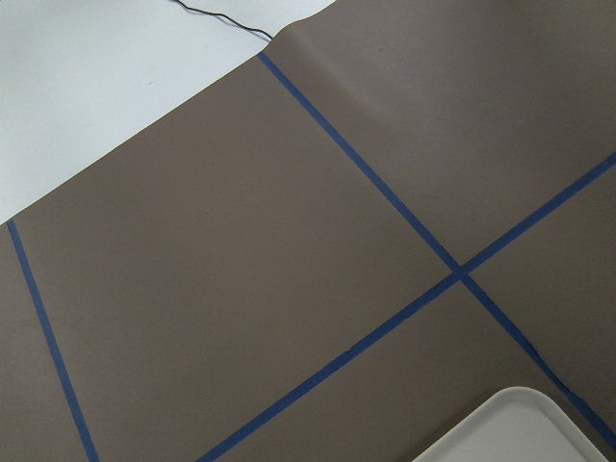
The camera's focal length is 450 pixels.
Ranking the spot at pixel <299, 151> and the spot at pixel <150, 49> by depth, the farther comes out as the spot at pixel <150, 49>.
When the spot at pixel <157, 423> and the spot at pixel <48, 52> are compared by camera distance, the farther is the spot at pixel <48, 52>.
The picture puts the spot at pixel <358, 423> at a depth of 41 cm.
